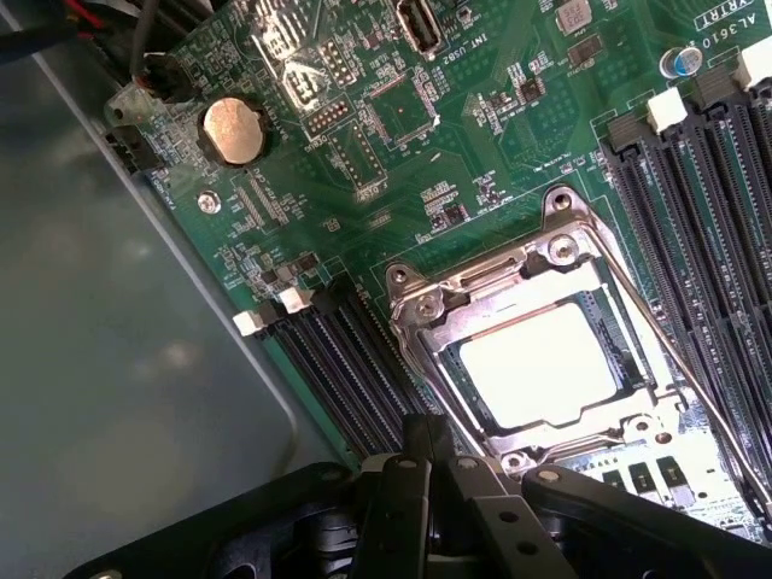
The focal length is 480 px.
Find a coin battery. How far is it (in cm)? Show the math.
Position in the image: (230, 129)
Edge pixels: (218, 100), (254, 158)
Size in the image = sqrt((254 - 218)^2 + (158 - 100)^2) = 68 px
Actual size ≈ 2.0 cm
Depth = focal length * actual size / size in the image = 480 * 2.0 / 68 = 14.1 cm
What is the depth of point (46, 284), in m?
0.12
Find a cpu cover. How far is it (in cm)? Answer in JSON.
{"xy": [449, 303], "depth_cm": 15.8}
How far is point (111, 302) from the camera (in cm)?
13.6
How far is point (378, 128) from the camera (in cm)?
14.2
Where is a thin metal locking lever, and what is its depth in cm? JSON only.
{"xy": [656, 332], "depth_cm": 14.8}
